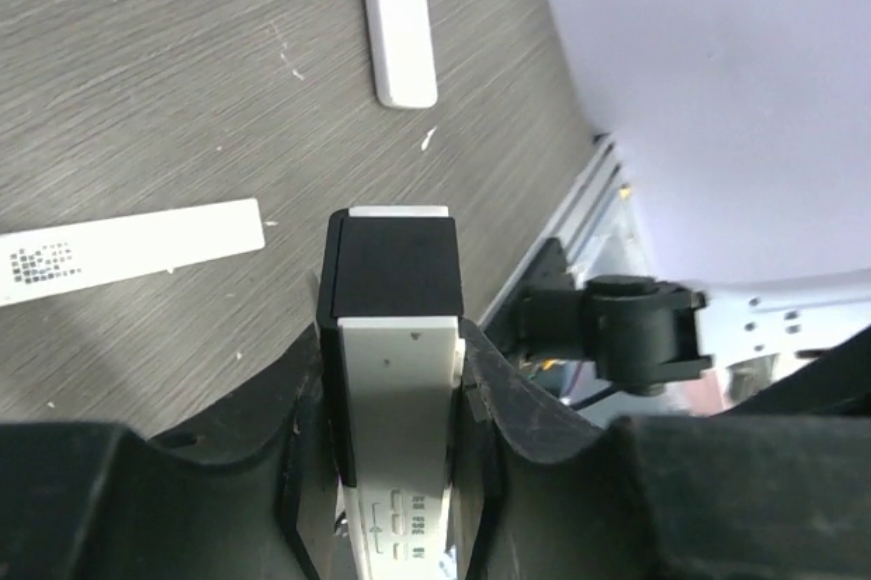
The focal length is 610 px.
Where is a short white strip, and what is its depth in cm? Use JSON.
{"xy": [3, 270], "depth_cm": 24.4}
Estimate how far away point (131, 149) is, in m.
0.29
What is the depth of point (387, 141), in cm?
43.3
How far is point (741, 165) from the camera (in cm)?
67.5
